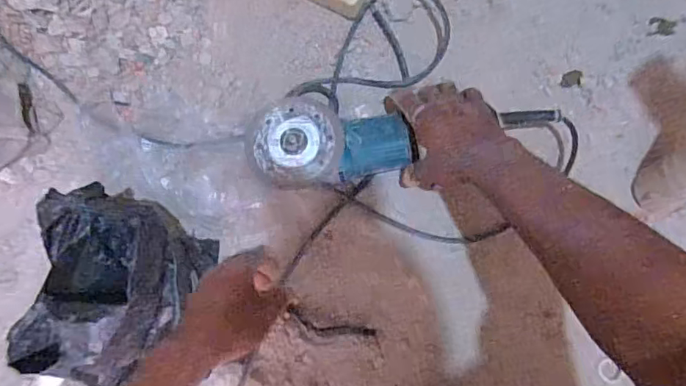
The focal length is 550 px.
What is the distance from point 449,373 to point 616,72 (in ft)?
1.334

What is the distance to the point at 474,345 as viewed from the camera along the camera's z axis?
24.94 inches

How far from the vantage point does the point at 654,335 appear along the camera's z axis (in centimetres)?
32.5

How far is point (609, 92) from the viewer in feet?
2.153

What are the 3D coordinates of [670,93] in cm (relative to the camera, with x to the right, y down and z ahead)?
(38.7, -11.8, 65.4)

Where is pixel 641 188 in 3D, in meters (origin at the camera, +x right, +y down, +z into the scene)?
(0.339, -0.005, 0.629)

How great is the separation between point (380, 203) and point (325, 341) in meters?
0.174

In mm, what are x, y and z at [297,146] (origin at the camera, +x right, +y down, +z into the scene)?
(-48, -49, 578)

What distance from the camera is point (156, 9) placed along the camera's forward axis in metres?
0.690

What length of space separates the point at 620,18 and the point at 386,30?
28.2 cm

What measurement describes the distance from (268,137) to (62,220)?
0.744 ft

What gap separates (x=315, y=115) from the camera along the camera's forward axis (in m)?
0.591

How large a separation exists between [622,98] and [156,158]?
0.567 m

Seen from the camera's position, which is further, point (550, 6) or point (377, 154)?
point (550, 6)

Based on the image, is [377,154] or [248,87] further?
[248,87]

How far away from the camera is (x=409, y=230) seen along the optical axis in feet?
2.106

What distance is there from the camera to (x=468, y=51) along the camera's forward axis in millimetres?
660

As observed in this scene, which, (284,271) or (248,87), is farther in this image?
(248,87)

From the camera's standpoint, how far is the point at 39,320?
20.13 inches

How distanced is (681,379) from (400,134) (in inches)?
14.10

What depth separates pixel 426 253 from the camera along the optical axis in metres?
0.639
